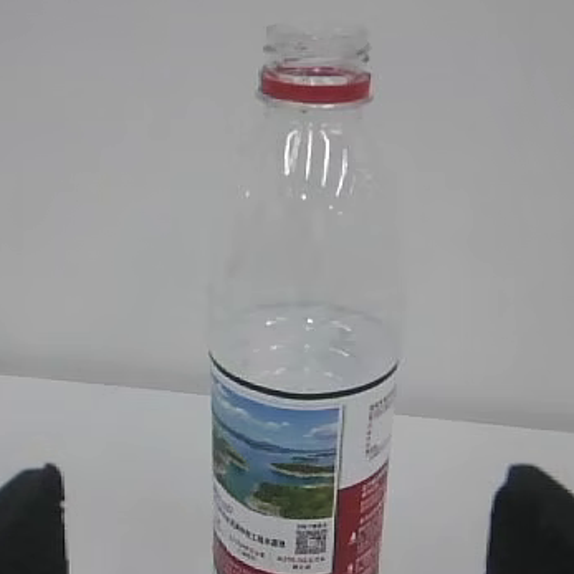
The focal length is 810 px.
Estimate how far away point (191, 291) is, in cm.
47.6
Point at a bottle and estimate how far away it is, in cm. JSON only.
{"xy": [306, 290], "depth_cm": 23.9}
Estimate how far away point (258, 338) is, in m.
0.24
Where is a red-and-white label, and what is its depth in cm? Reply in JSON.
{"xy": [300, 463], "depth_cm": 25.3}
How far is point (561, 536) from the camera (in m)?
0.09
